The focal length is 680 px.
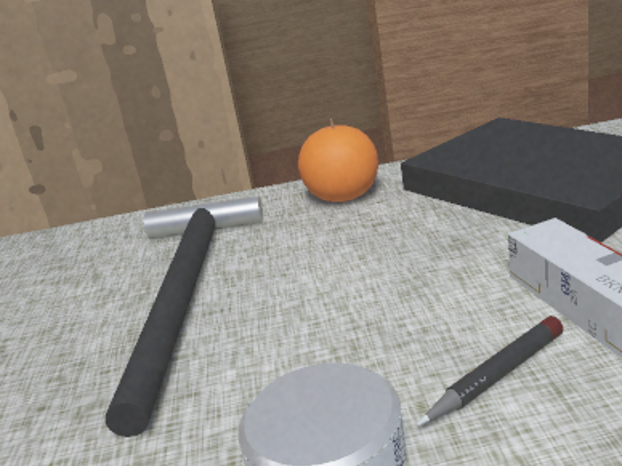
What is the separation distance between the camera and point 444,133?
1.637 metres

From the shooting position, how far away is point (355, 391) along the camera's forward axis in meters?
0.364

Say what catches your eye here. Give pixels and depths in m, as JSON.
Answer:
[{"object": "marker", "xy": [496, 369], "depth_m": 0.394}, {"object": "box", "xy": [549, 173], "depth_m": 0.589}]

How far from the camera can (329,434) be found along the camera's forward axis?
0.339 meters

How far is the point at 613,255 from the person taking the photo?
434 millimetres

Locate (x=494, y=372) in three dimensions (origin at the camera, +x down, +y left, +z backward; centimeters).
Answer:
(8.2, -10.7, -39.3)

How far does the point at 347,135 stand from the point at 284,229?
0.358 ft

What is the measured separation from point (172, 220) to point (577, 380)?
16.13 inches

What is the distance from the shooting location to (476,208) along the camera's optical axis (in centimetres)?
61.5

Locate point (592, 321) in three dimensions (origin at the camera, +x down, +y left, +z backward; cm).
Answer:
(5.6, -17.7, -41.6)

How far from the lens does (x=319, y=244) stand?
60.9 cm

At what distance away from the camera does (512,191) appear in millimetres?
573

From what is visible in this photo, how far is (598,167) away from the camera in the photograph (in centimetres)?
58.3
